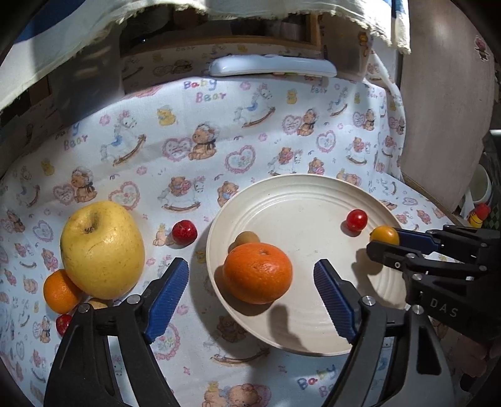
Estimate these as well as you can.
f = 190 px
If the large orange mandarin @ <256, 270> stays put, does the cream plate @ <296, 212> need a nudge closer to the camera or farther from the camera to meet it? closer
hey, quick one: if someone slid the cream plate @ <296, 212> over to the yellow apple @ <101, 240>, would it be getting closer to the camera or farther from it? closer
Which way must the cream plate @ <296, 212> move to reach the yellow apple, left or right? left
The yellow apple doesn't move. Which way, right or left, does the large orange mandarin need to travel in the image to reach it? left
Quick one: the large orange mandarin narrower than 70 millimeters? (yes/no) yes
